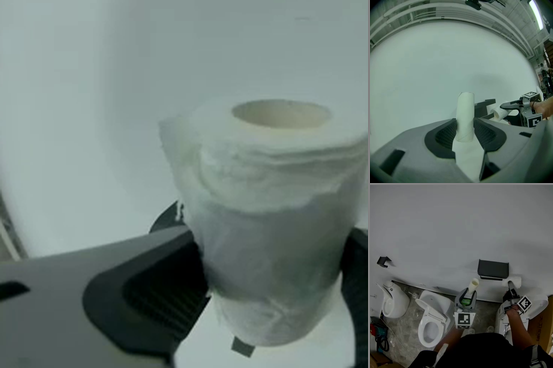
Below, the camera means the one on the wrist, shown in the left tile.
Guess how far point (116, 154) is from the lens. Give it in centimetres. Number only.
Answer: 34.1
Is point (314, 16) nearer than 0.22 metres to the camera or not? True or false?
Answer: True.
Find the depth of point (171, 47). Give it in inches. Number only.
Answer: 8.4
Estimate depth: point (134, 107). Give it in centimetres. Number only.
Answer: 28.0
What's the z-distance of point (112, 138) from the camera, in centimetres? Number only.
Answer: 33.4
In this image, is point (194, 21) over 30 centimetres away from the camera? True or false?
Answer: False.
